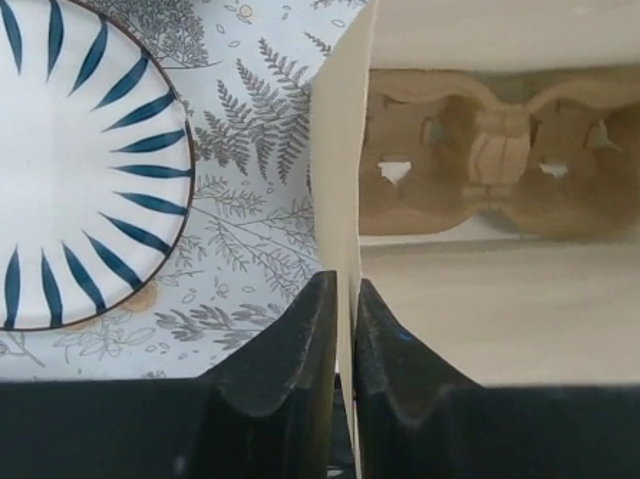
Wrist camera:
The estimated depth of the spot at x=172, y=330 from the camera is thirty-eight centimetres.
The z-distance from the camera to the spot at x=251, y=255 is thirty-eight centimetres.
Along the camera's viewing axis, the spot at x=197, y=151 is thirty-six centimetres out.
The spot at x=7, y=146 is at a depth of thirty-four centimetres.
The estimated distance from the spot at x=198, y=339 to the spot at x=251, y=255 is seven centimetres.
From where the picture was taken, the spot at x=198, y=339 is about thirty-nine centimetres away.
